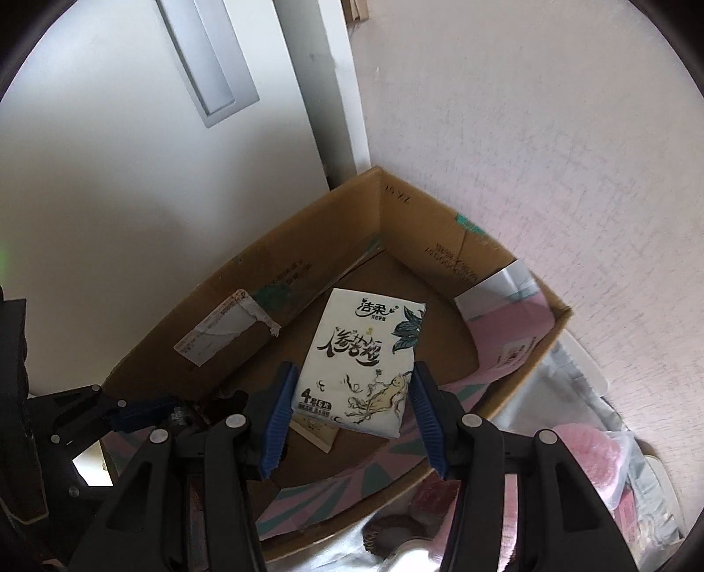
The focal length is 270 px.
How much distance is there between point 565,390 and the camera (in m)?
0.153

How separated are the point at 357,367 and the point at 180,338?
0.466ft

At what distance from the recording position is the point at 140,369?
15.3cm

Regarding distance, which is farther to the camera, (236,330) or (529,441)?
(236,330)

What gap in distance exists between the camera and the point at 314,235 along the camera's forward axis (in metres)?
0.208

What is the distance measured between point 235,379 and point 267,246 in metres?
0.124

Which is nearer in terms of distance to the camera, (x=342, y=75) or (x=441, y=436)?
(x=441, y=436)

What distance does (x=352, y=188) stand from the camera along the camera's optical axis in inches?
8.12

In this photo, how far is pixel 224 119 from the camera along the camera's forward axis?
0.177 m

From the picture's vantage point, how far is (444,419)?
0.076 metres

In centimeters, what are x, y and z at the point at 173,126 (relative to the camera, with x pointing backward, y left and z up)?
(-14.8, 14.2, 13.6)

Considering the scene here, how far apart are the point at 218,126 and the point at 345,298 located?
0.623ft

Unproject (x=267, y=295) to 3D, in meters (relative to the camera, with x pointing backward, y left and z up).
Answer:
(-0.205, 0.066, 0.001)

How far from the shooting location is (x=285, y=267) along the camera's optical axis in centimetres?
20.5

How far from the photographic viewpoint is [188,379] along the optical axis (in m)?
0.188

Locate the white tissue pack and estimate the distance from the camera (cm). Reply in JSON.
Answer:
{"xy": [362, 361], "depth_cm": 10.8}

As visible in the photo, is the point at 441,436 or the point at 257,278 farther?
the point at 257,278

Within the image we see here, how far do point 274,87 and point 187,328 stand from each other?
219 millimetres
